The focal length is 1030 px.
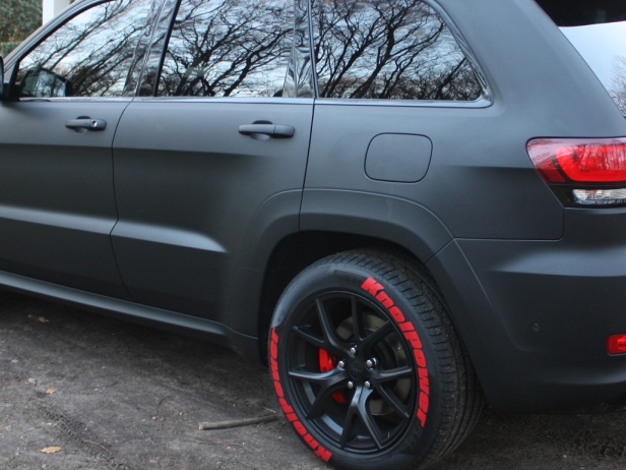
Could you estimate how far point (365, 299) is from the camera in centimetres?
356

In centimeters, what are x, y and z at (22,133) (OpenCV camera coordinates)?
(-135, -47, 486)

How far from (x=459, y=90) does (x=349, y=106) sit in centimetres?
43

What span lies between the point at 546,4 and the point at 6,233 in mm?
2828

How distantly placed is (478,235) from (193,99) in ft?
4.84

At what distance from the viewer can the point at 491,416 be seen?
14.5 ft

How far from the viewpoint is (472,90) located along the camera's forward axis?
11.2 feet

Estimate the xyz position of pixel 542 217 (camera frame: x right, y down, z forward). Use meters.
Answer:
(0.71, -0.06, 3.18)

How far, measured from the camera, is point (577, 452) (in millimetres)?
4006

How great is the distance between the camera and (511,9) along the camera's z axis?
341 cm

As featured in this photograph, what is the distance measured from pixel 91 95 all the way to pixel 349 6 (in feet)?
4.63

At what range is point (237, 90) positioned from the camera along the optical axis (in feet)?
13.4

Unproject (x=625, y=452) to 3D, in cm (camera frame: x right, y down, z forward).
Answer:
(121, 84, 399)

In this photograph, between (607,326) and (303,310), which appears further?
(303,310)

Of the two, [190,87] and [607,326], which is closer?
[607,326]

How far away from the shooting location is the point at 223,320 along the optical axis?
4.15 meters

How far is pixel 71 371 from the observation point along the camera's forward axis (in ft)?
16.1

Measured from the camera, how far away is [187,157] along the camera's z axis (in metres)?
4.13

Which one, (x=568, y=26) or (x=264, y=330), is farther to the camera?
(x=264, y=330)

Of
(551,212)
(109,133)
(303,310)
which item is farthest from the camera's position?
(109,133)

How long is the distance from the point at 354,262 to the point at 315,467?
81 cm

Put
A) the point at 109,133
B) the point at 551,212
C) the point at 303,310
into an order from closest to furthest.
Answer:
the point at 551,212
the point at 303,310
the point at 109,133

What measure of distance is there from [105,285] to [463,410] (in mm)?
1856
